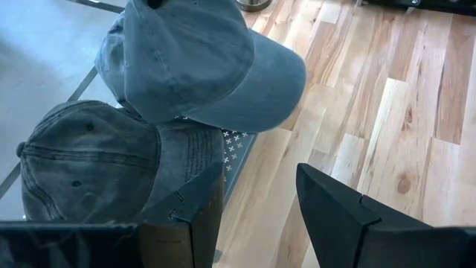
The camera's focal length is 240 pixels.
Which side edge, right or left, would the dark grey cap at (106, 163) leave the frame through if it took the longest horizontal path out? right
Suppose the dark grey cap at (106, 163) is slid to the left in the camera's view while the gripper stays still. Relative to the gripper, is the dark grey cap at (106, 163) moving toward it or away from it? away from it
